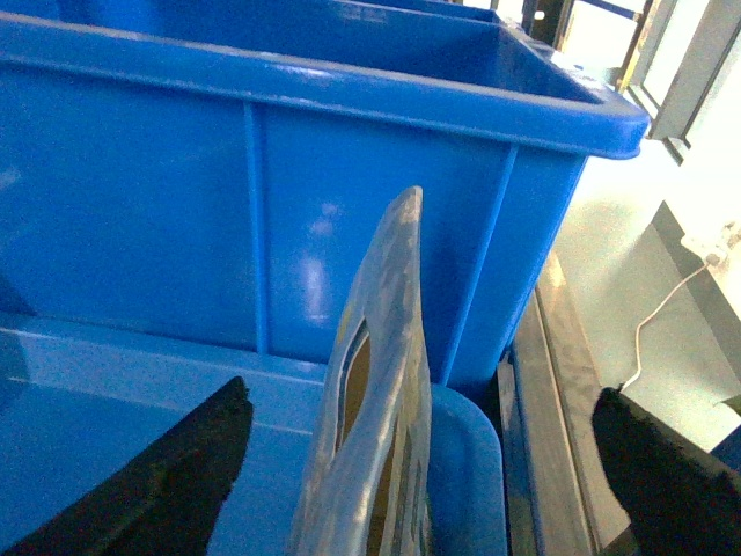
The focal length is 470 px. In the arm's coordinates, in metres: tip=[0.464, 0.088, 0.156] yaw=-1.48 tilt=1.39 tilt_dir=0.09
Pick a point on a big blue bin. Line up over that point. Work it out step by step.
Big blue bin: pixel (197, 190)
Going straight down, the gripper lands at: (419, 394)
Error right in the image ~ -0.087 m
Error up in the image ~ 0.111 m
Image right, in the arm's axes = (cos(yaw), sin(yaw)) = (cos(-1.48), sin(-1.48)) = (0.091, -0.996)
Image up, in the arm's axes = (-sin(yaw), cos(yaw)) = (0.996, 0.091)
Move = error right * image right + error up * image up = -0.087 * (0.091, -0.996) + 0.111 * (0.996, 0.091) = (0.103, 0.097) m
New position = tip + move = (0.464, 0.088) + (0.103, 0.097) = (0.567, 0.185) m
Distance to move = sqrt(0.103**2 + 0.097**2) = 0.141 m
Already lined up (within 0.02 m)? 0.141 >= 0.02, so no
